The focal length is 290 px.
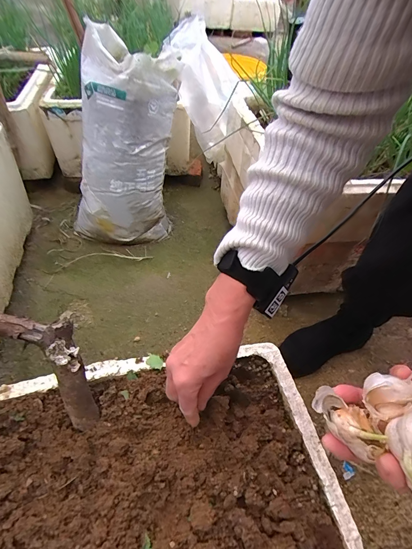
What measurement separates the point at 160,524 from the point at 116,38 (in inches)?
38.93

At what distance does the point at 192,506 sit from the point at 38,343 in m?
0.233

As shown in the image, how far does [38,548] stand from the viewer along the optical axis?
0.274 meters

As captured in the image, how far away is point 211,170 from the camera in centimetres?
113.5

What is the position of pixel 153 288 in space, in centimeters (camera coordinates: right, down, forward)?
(-14.0, 3.7, 77.5)

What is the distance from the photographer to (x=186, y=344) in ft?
1.056

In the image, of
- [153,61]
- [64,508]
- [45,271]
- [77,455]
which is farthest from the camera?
[45,271]

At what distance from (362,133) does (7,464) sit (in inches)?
19.06

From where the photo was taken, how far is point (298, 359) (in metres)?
0.588

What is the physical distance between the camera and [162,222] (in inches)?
34.54

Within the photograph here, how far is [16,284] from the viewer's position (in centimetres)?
73.6

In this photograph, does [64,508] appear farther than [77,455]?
No

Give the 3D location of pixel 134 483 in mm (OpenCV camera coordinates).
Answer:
(-76, 221, 311)

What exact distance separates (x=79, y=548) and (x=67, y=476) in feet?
0.213

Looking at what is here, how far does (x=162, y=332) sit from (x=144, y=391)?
30.3cm

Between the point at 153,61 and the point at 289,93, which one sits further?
the point at 153,61

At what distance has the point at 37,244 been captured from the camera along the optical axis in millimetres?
834

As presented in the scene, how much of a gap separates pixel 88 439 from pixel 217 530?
0.171 meters

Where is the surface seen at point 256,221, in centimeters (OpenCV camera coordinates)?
(5.0, -5.3, 29.1)

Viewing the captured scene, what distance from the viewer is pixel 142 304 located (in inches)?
29.10

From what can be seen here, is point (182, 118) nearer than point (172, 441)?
No

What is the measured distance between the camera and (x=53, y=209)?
0.940 m

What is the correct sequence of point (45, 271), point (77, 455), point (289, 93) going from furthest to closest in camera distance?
point (45, 271) → point (77, 455) → point (289, 93)
